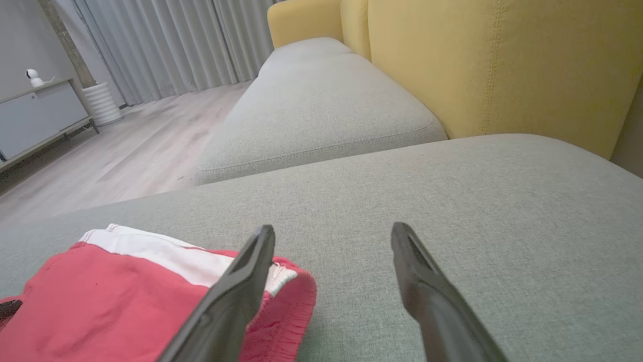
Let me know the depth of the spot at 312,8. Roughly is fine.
2.52 m
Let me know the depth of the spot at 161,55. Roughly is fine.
3.53 m
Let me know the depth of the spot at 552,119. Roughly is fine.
0.51 m
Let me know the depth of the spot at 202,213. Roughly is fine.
0.35 m
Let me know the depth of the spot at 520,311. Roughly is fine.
0.18 m
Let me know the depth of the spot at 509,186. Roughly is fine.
0.29 m
